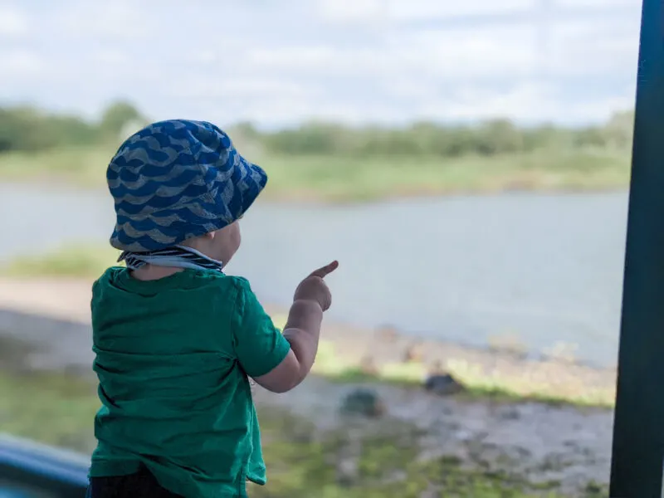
In camera coordinates, the blue bucket hat has a depth of 4.7 ft.
From the lens, the spot at x=656, y=132 is about 5.1 ft away.
The camera sees the spot at x=657, y=322 at a depth of 5.3 ft.
The vector from the spot at x=656, y=132 to the blue bucket hat at x=178, y=184 has a length of 2.4 ft.
